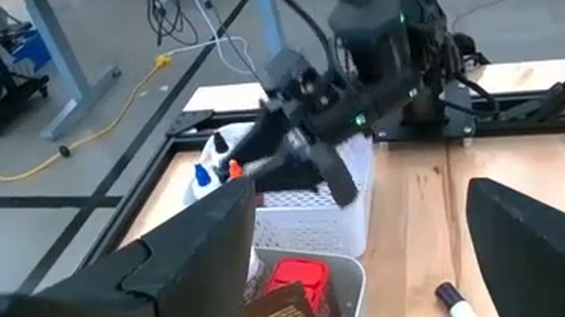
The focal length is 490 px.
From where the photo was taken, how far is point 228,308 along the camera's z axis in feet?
0.298

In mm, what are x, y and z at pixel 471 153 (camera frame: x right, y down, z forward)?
(235, -6, 596)

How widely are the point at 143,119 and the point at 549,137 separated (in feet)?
7.624

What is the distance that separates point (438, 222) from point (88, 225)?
1.788 m

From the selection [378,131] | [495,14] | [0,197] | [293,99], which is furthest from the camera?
[495,14]

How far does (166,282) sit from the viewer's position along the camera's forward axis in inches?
2.58

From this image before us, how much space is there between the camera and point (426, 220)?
530 mm

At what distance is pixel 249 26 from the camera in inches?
131.06

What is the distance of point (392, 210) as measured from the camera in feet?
1.817

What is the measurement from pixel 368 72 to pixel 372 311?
222 millimetres

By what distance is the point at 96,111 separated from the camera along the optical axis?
2.825 meters

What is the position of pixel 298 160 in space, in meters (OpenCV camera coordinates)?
(0.015, 0.001, 0.437)

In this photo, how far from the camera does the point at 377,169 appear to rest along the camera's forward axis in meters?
0.615

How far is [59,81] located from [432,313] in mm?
3274

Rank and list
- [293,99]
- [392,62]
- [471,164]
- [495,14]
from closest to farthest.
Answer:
[392,62] → [293,99] → [471,164] → [495,14]

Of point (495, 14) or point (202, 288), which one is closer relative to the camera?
point (202, 288)

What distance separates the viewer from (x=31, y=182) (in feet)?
7.834

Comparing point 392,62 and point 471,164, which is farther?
point 471,164

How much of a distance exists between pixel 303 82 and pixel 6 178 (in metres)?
2.436

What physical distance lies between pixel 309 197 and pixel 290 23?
9.180 feet

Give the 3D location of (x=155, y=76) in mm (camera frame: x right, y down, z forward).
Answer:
(-768, -504, 3032)

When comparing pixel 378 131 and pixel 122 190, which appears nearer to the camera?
pixel 378 131

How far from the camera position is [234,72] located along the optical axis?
9.406ft
